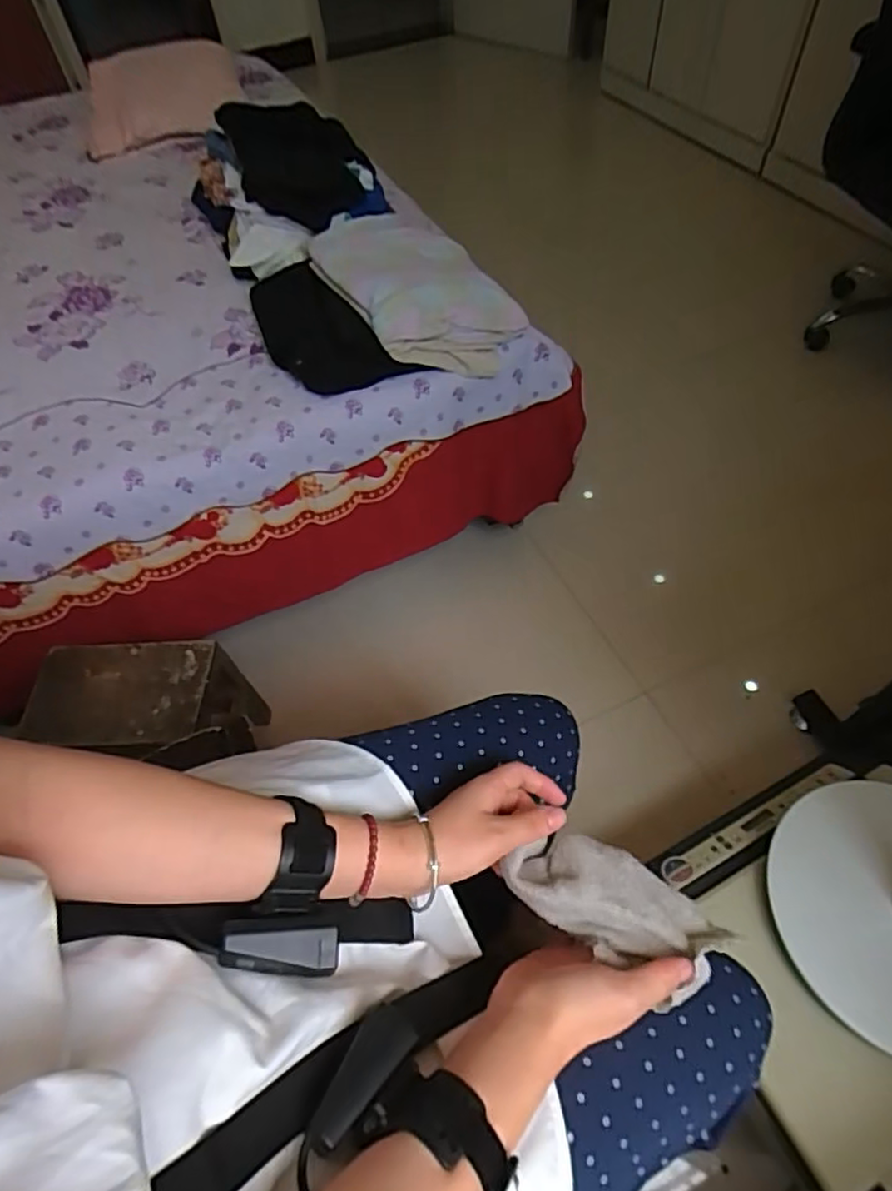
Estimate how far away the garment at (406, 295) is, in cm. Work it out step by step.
Edge pixels: (342, 221), (493, 376)
True span ≈ 36.7 cm
Apparent span = sqrt((493 - 342)^2 + (376 - 221)^2) = 216 px
Focal length ≈ 630 px
Depth = focal length * true span / apparent span = 630 * 36.7 / 216 = 107.0 cm
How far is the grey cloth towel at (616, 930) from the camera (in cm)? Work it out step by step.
Edge pixels: (530, 844), (705, 984)
True span ≈ 16.2 cm
Apparent span = sqrt((705 - 530)^2 + (984 - 844)^2) = 224 px
Depth = focal length * true span / apparent span = 630 * 16.2 / 224 = 45.6 cm
